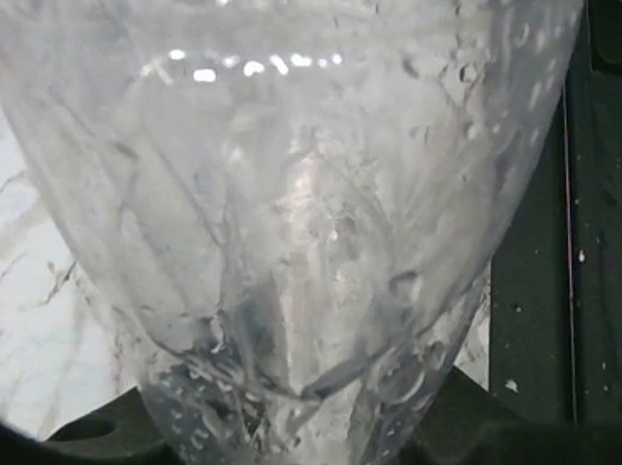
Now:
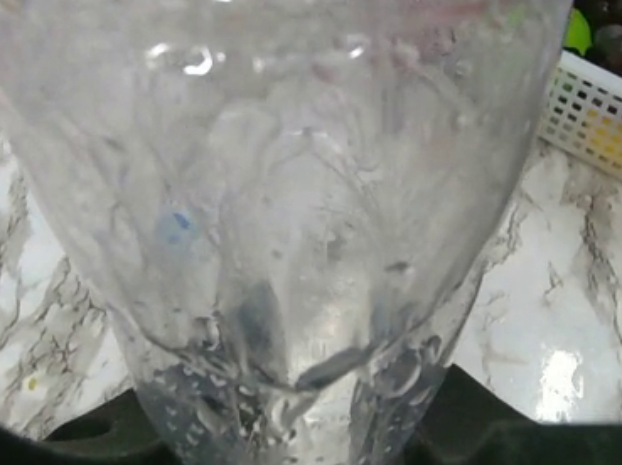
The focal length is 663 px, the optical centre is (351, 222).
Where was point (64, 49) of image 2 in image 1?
moved
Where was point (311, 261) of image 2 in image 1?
moved
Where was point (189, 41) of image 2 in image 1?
moved
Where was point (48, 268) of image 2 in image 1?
out of view
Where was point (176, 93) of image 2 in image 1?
moved
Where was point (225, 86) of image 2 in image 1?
moved
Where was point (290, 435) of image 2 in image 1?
moved
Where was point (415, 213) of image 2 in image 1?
moved
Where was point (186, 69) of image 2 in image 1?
moved
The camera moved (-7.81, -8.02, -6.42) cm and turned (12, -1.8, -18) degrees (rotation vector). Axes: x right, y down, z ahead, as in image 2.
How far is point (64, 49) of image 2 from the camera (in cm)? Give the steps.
Same point in image 1: it moved, so can't triangulate
Depth by eye ~ 6.6 cm
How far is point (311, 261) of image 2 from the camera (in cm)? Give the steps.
Same point in image 1: it moved, so can't triangulate
Depth by eye ~ 7.1 cm
